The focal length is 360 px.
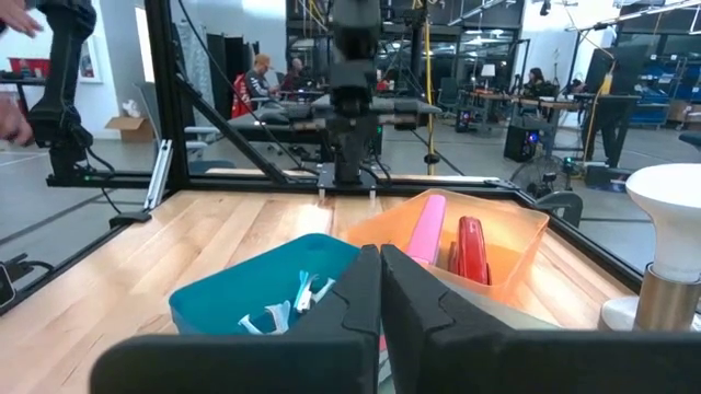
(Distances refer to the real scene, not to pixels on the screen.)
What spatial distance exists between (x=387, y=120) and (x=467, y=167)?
298.1cm

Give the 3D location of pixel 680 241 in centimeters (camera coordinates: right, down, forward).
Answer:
(28.3, 3.5, 29.8)

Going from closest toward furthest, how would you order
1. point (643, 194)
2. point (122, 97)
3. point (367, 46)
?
point (643, 194) → point (367, 46) → point (122, 97)

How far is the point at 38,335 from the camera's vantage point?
0.341m

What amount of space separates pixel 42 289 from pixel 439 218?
1.657 ft

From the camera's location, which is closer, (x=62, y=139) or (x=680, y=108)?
(x=62, y=139)

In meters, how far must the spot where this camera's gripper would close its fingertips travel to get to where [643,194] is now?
0.309

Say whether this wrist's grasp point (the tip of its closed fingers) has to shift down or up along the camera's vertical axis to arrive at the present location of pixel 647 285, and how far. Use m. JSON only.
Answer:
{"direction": "down", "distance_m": 0.062}

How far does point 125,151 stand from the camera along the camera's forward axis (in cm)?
348.6

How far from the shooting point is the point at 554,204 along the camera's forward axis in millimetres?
677

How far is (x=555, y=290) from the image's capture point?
442 millimetres

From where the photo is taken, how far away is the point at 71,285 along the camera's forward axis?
1.380 ft

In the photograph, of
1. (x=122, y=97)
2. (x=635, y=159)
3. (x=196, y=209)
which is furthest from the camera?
(x=122, y=97)

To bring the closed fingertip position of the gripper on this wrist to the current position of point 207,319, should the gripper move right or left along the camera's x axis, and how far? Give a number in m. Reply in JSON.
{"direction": "left", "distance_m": 0.140}

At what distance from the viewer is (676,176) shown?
0.317m

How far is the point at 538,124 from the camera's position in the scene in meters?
3.664

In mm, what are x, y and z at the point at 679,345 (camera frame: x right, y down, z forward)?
(33, 15, 35)

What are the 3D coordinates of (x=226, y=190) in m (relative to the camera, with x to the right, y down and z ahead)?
(-0.263, -0.019, 0.771)

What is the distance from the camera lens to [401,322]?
0.257ft

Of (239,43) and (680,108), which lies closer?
(239,43)

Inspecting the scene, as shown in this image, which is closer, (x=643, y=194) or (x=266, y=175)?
(x=643, y=194)

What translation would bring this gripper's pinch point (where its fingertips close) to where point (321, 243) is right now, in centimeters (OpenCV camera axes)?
(-4.1, 3.3, 30.4)

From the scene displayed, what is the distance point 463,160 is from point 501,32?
1.970 metres

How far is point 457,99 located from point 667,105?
2.530m

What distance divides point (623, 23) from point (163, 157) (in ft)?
16.624

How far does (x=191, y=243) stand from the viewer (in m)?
0.536

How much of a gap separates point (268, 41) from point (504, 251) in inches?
163.52
